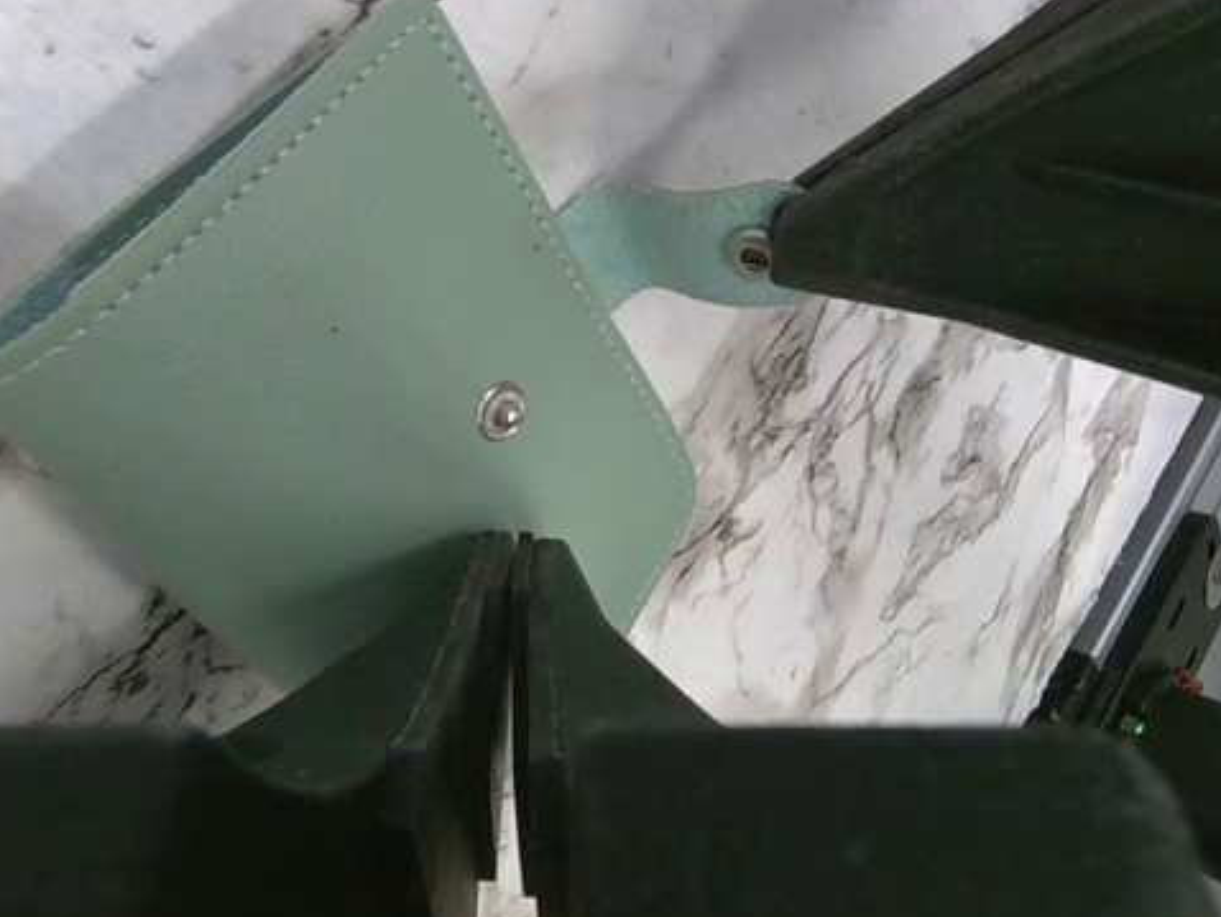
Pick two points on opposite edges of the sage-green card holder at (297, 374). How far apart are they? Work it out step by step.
Actual span ≈ 7.9 cm
Opposite edges: (218, 634), (491, 102)
Span in pixels = √((491 − 218)² + (634 − 102)²) = 598 px
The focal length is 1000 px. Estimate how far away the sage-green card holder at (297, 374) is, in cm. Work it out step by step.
Depth = focal length × actual span / span in pixels = 1000 × 7.9 / 598 = 13.2 cm
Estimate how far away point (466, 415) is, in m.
0.14
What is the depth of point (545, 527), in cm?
15.9
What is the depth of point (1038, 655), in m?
0.34
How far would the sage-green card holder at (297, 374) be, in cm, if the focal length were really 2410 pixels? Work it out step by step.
Depth = focal length × actual span / span in pixels = 2410 × 7.9 / 598 = 31.8 cm
